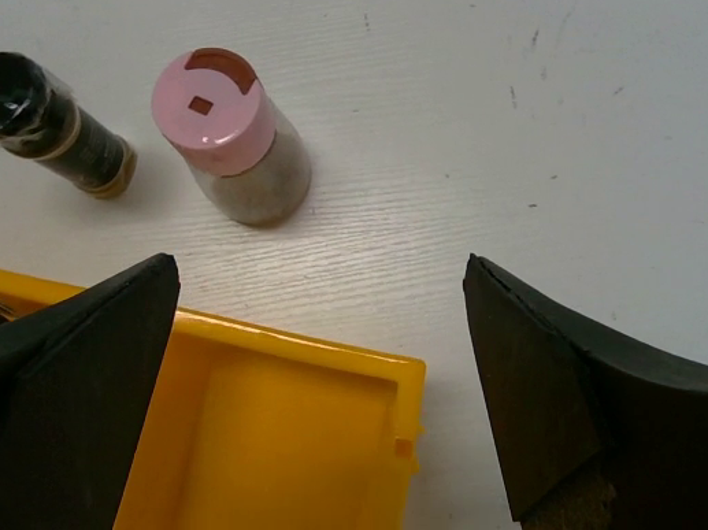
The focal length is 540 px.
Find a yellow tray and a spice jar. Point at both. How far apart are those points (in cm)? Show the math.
Yellow tray: pixel (274, 430), depth ≈ 28.7 cm
Spice jar: pixel (247, 156), depth ≈ 23.5 cm
Difference across the image ≈ 14.2 cm
Depth difference = 28.7 − 23.5 = 5.2 cm
Straight-line distance = √(difference across the image² + depth difference²) = √(14.2² + 5.2²) = 15.1 cm
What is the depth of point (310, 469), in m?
0.28
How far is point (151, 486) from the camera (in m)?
0.24
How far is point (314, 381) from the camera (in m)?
0.29
